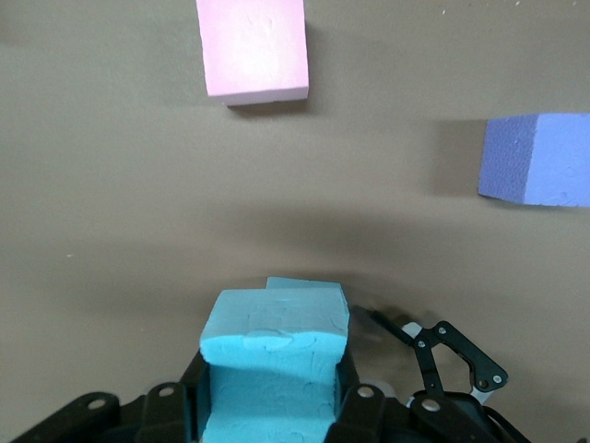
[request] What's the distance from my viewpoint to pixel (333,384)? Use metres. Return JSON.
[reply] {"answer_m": 0.145}
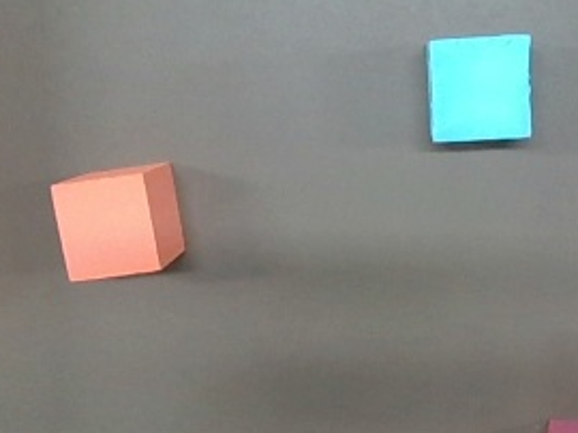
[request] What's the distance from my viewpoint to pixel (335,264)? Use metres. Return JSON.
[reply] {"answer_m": 0.574}
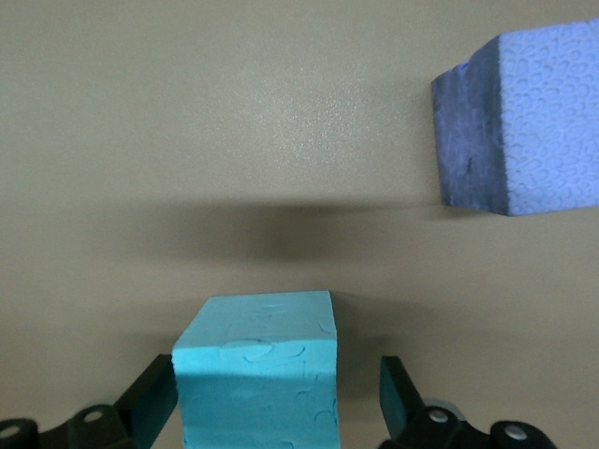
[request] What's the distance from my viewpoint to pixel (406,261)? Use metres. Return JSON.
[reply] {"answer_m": 0.183}
